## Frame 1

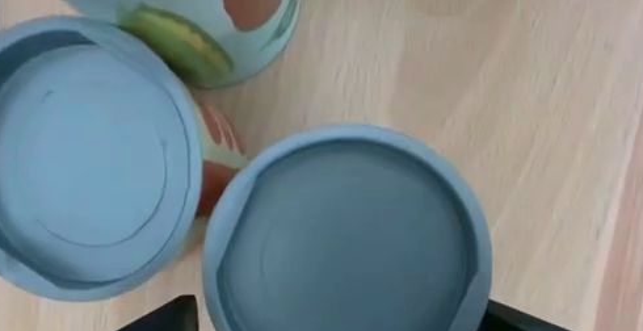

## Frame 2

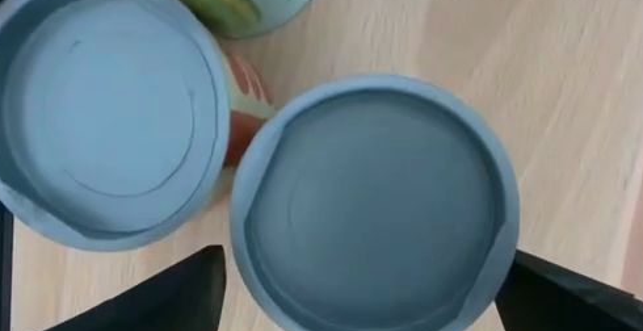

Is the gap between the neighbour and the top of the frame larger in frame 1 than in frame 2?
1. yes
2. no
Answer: 1.
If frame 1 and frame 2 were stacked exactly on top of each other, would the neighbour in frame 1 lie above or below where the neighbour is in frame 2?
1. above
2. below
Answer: 2.
